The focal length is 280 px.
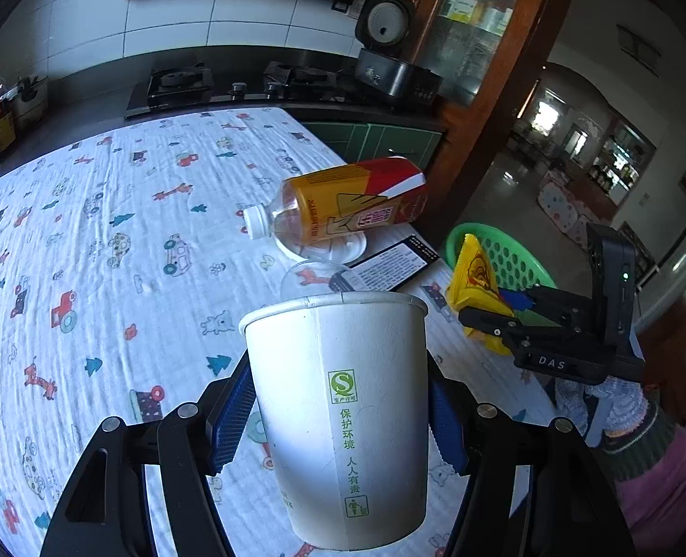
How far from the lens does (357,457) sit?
72mm

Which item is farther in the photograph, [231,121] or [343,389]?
[231,121]

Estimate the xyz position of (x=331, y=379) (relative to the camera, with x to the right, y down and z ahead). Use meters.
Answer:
(-0.003, 0.029, 0.078)

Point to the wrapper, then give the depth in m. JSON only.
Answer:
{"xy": [474, 279], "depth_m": 0.217}

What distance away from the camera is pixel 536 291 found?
241mm

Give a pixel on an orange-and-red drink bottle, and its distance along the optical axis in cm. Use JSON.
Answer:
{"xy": [354, 201], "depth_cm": 24.8}

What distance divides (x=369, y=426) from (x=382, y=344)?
0.025m

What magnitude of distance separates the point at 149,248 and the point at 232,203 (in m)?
0.112

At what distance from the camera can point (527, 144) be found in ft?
13.792

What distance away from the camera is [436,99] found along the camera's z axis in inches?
39.63

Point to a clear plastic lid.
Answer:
(326,247)

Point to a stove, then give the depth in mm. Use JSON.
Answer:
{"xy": [238, 84], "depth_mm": 610}

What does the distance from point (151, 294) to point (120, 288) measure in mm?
35

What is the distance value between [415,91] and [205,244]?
0.937m

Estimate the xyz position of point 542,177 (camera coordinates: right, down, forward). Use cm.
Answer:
(362.5, -184.5, 398.3)

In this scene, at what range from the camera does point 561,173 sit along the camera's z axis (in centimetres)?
366.6

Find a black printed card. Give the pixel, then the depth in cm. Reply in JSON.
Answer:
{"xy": [391, 265], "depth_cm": 27.9}

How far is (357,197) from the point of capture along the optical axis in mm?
248

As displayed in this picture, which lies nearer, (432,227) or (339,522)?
(339,522)

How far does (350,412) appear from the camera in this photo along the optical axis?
76 millimetres

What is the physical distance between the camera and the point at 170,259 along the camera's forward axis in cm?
23.2

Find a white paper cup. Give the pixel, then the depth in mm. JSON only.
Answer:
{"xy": [340, 399], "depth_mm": 77}

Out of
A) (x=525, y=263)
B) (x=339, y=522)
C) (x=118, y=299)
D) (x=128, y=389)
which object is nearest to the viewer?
(x=339, y=522)
